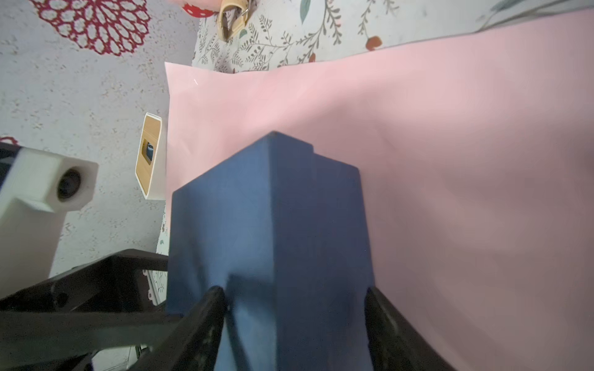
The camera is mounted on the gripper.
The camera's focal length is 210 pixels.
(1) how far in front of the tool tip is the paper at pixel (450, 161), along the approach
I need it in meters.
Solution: Roughly 0.032 meters
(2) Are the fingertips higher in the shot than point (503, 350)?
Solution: Yes
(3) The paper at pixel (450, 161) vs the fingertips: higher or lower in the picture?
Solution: Higher
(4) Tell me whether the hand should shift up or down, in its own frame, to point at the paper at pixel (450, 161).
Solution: Up
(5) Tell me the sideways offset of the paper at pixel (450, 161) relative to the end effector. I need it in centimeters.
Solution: Right 7.8 centimeters
